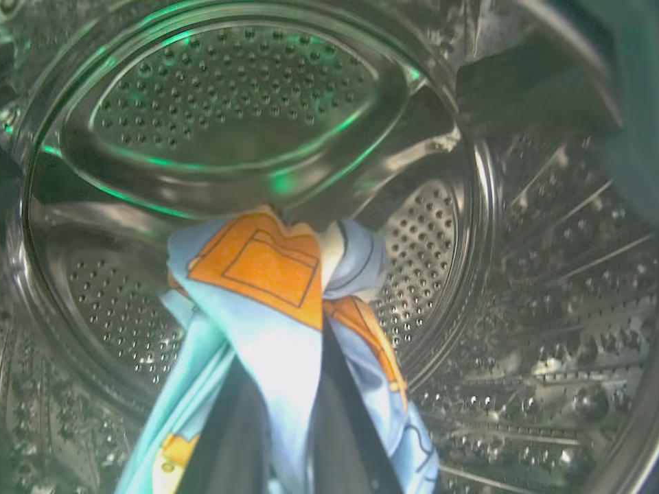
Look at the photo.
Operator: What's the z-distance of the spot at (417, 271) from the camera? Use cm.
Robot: 41.1 centimeters
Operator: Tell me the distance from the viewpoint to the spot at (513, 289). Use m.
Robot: 0.373 meters
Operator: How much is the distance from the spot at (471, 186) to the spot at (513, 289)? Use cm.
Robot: 12.0 centimeters
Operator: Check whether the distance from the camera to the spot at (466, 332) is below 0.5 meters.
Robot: Yes
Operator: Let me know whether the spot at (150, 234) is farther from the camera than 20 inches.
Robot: No
